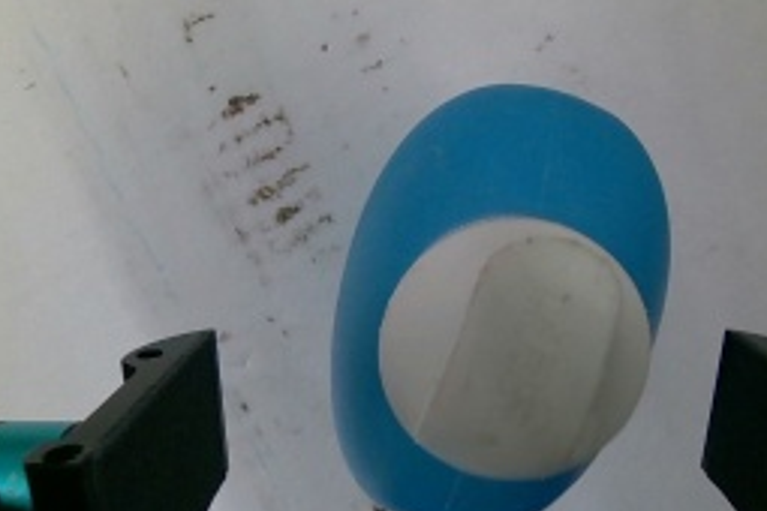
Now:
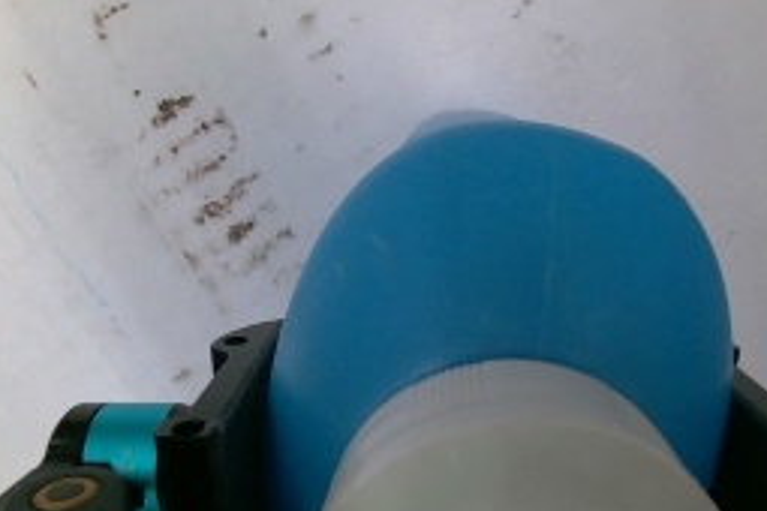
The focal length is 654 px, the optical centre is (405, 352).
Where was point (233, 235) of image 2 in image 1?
[280, 217]
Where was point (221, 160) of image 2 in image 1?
[277, 151]
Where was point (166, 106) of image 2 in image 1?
[236, 102]
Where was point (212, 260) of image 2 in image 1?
[260, 237]
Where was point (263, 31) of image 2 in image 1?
[324, 46]
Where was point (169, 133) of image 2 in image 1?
[236, 125]
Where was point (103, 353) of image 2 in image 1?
[154, 312]
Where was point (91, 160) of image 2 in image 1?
[166, 143]
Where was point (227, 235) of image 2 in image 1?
[275, 216]
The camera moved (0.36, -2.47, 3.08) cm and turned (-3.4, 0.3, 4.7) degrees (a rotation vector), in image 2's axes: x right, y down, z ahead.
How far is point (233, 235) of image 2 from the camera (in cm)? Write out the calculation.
In image 1: (280, 217)
Lens distortion: small
Without the rotation = (280, 217) rotated by (3.4, -0.3, -4.7) degrees = (262, 187)
Parallax in y = 187 - 235 = -48 px
Pixels from centre = 187 - 352 = -165 px
Depth = (focal length × move down - pixels from centre × move ahead) / parallax = (654 × (-2.47) - (-165) × 3.08) / (-48) = (-1615.38 - (-508.2)) / (-48) = -1107.18 / (-48) = 23.1 cm
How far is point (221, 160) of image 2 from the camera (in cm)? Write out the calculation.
In image 1: (277, 151)
Lens distortion: small
Without the rotation = (277, 151) rotated by (3.4, -0.3, -4.7) degrees = (253, 119)
Parallax in y = 119 - 160 = -41 px
Pixels from centre = 119 - 352 = -233 px
Depth = (focal length × move down - pixels from centre × move ahead) / parallax = (654 × (-2.47) - (-233) × 3.08) / (-41) = (-1615.38 - (-717.64)) / (-41) = -897.74 / (-41) = 21.9 cm
